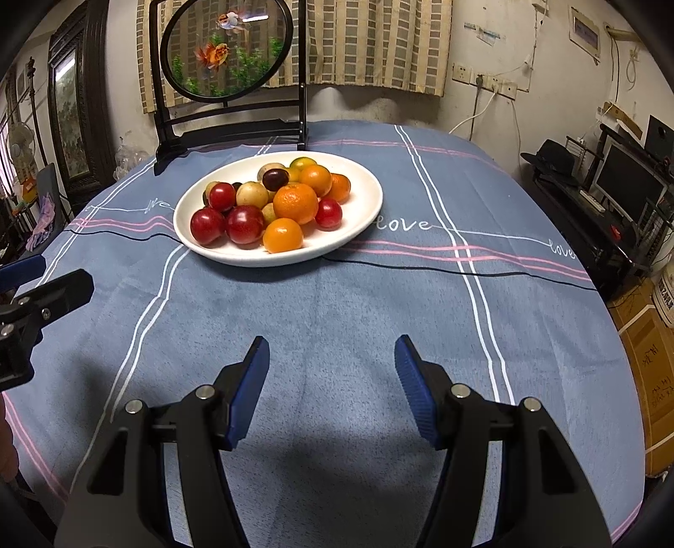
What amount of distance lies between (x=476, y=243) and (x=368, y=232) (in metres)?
0.126

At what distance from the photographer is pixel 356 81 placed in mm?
824

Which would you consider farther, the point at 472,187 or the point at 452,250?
the point at 472,187

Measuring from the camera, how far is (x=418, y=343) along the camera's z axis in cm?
18.9

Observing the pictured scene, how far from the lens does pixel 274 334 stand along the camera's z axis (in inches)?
7.74

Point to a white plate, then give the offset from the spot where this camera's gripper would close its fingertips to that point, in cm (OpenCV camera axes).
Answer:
(363, 198), offset (3.6, -13.1, 18.1)

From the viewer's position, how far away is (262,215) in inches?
10.01

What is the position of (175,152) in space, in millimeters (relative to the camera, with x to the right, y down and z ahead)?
(-396, -307, 508)

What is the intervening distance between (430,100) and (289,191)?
1057 millimetres

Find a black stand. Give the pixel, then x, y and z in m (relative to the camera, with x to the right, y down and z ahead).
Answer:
(228, 127), at (-0.236, -0.331, 0.477)

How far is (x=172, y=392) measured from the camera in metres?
0.155

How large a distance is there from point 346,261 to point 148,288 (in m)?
0.213

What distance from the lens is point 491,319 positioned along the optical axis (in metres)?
0.201

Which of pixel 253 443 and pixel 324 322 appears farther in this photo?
pixel 324 322

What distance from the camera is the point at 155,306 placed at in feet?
0.690

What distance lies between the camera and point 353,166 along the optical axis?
34.5 cm

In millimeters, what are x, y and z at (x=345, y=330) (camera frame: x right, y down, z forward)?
(9, 43, 198)

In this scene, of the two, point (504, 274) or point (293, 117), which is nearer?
point (504, 274)

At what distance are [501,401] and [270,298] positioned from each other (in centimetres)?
21.0
